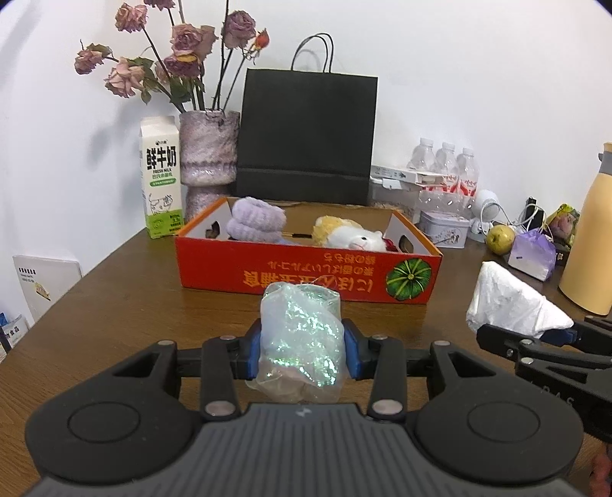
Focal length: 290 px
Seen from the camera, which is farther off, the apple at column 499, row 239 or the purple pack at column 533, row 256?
the apple
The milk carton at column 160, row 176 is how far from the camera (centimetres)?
~46.5 centimetres
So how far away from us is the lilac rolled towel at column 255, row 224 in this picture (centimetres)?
~36.0 centimetres
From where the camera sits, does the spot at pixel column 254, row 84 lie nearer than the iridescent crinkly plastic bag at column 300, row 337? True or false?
false
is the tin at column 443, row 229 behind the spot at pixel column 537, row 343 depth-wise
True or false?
true
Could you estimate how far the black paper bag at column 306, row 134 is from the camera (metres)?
~0.496 metres
